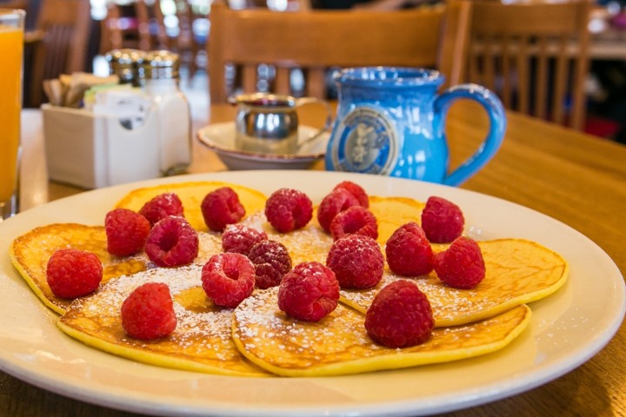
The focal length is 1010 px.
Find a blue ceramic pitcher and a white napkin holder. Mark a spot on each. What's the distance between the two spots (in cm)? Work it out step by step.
Blue ceramic pitcher: at (405, 124), depth ~ 63.5 cm
White napkin holder: at (99, 148), depth ~ 64.9 cm
Difference in the image plane ~ 19.5 cm
Depth difference = 64.9 - 63.5 = 1.4 cm
Total distance = sqrt(difference in the image plane**2 + depth difference**2) = sqrt(19.5**2 + 1.4**2) = 19.6 cm
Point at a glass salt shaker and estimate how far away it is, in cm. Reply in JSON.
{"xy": [168, 109], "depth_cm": 68.5}
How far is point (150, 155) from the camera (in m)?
0.673
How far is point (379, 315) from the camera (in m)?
0.452
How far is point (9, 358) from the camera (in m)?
0.418
